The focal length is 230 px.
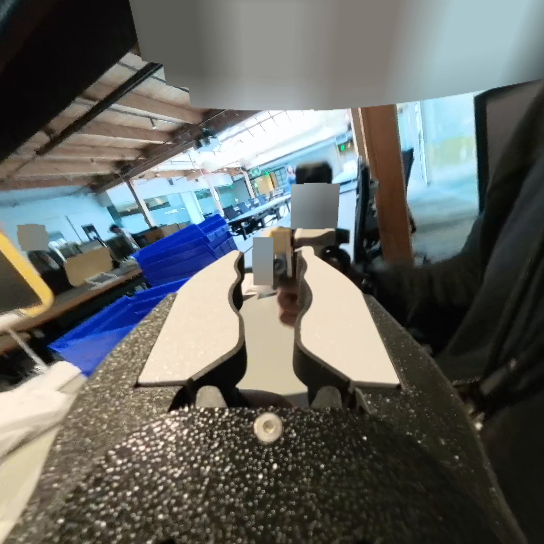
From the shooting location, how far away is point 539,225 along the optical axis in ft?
0.519

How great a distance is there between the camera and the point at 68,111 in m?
3.953

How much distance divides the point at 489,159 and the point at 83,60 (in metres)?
2.972

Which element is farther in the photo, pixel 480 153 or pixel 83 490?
pixel 480 153

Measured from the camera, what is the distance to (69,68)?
6.600ft

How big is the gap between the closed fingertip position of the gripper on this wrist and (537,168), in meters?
0.222

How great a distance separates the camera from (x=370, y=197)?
818 millimetres

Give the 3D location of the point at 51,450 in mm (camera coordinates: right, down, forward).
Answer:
(-47, 38, 49)

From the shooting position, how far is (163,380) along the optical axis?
0.062 meters

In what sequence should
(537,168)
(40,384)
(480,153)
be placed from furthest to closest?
(480,153)
(40,384)
(537,168)

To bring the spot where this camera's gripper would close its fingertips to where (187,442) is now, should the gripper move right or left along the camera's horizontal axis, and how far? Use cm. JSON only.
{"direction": "left", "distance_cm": 1.6}

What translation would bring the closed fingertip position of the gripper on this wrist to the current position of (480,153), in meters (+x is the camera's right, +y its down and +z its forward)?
(0.551, -0.301, 0.459)

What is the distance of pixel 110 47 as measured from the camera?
72.12 inches

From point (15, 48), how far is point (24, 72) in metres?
0.187

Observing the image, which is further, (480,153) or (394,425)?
(480,153)

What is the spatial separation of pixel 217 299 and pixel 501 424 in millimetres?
195

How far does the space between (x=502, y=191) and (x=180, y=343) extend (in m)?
0.296

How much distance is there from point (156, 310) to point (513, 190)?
0.978ft

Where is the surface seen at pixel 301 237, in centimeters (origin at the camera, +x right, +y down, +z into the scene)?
(2.1, -2.5, 16.8)

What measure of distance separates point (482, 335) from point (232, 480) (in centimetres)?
24.5

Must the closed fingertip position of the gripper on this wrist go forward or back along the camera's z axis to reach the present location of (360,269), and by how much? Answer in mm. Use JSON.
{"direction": "forward", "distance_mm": 166}

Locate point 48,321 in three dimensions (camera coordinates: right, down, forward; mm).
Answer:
(-1375, 302, 1403)

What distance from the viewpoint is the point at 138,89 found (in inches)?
164.43

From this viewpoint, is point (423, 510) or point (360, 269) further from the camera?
point (360, 269)

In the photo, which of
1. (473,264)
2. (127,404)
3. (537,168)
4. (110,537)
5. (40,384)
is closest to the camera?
(110,537)

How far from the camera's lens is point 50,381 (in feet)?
1.662

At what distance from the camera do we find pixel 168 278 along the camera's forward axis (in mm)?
804
